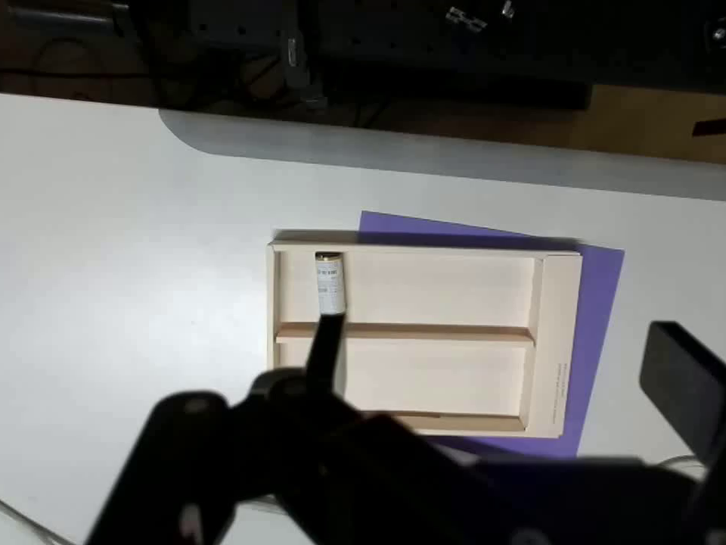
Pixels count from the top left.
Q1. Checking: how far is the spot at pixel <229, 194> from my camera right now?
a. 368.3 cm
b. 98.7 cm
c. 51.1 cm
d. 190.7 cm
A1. c

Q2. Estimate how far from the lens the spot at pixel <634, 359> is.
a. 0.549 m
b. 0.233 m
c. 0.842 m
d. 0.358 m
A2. a

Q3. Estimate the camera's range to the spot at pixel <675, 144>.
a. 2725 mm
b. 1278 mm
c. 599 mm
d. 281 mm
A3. b

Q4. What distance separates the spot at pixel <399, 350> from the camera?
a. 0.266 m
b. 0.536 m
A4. b

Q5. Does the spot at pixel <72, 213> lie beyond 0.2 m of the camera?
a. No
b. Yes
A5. b

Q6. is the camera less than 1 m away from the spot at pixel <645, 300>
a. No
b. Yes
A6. b

